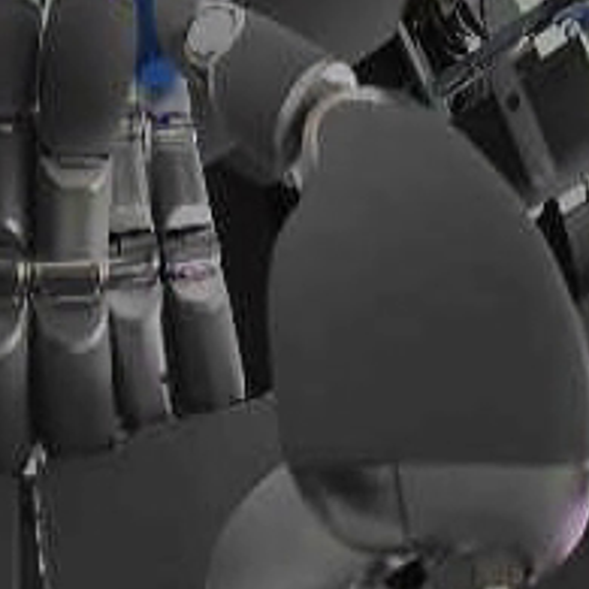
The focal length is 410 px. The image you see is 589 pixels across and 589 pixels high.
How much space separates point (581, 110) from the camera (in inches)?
37.26

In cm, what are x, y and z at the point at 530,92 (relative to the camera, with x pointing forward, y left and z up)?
(101.0, -70.1, 42.8)

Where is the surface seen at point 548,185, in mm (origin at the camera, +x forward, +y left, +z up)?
(1041, -742, 212)

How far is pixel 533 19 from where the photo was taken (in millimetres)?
871

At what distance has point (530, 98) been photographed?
1.01 meters

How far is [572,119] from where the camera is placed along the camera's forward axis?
0.97 m

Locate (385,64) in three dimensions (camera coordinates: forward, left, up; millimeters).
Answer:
(1233, -316, 596)

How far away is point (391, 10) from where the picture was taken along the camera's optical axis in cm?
42.6

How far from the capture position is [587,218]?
2.93 metres

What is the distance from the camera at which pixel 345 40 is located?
438 mm

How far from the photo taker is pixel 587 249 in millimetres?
2969

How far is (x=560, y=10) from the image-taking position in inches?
32.78
